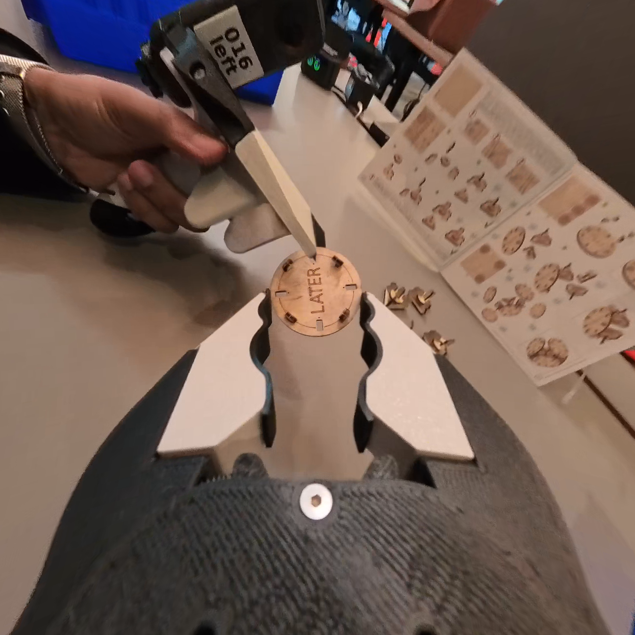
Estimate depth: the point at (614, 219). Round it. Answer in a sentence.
From where the picture was taken, the point at (614, 219) is about 0.27 m away.
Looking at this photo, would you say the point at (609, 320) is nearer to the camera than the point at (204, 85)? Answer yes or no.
No.
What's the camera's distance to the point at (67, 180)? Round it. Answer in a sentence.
The camera is separated from the point at (67, 180) by 0.19 m.
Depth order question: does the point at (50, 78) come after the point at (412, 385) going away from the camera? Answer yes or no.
Yes.
